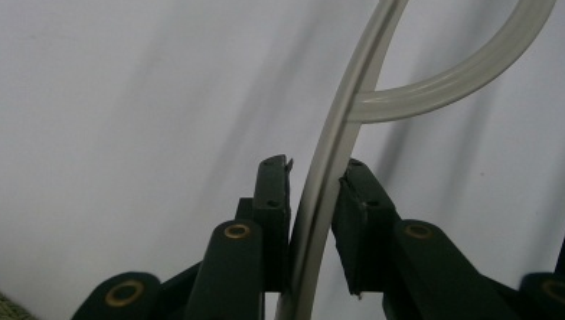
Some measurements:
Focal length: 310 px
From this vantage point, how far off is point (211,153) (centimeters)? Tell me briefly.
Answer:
Around 21.2 centimeters.
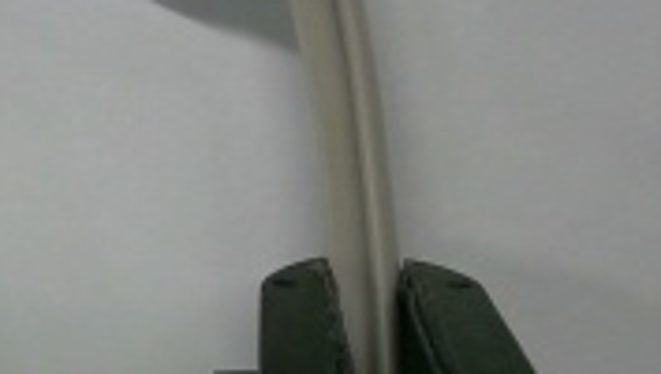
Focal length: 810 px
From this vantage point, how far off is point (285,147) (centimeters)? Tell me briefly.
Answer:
Around 10.2 centimeters.
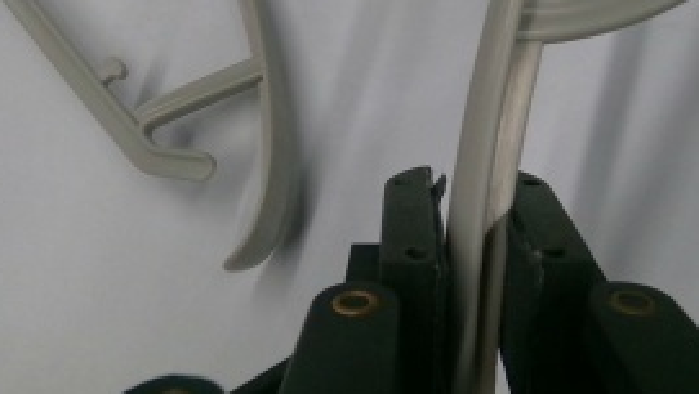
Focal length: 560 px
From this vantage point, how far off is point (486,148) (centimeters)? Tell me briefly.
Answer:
Around 8.6 centimeters.
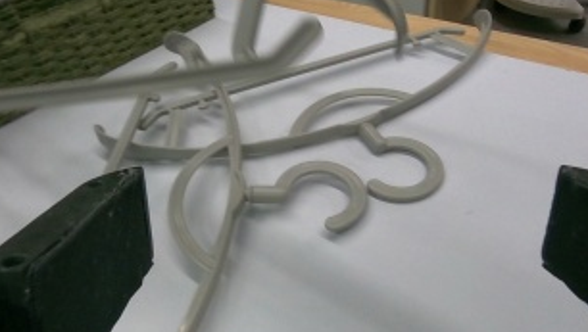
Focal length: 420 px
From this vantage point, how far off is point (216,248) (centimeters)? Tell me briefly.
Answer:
Around 26.2 centimeters.
